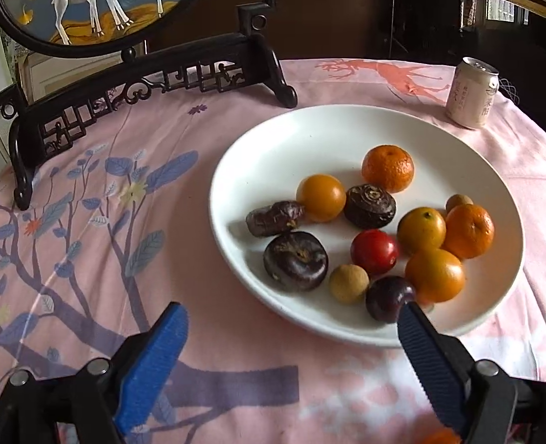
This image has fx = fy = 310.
[request] Camera-to-spot at [491, 36] range in cm?
[reply] 149.6
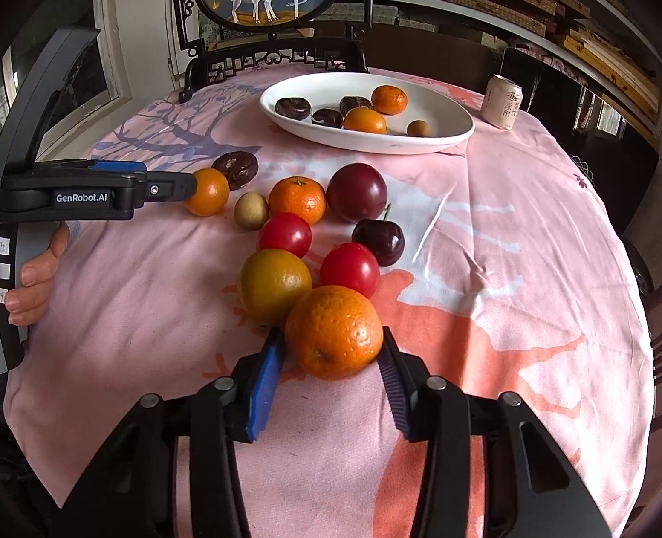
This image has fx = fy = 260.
[request] Camera-to-spot at [506, 207] range in cm?
[reply] 19.4
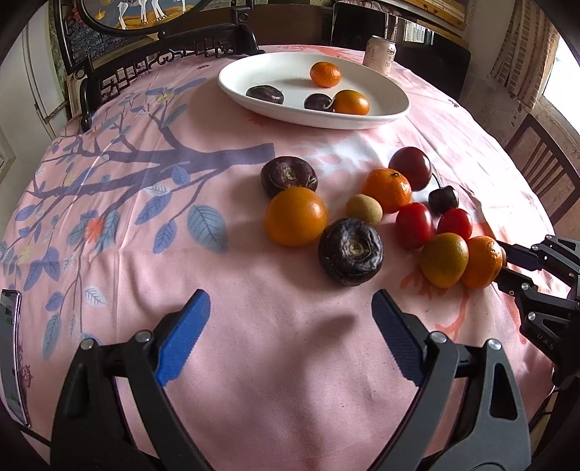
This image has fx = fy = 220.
[request] Camera-to-spot at [272, 243] range in cm?
[reply] 14.4
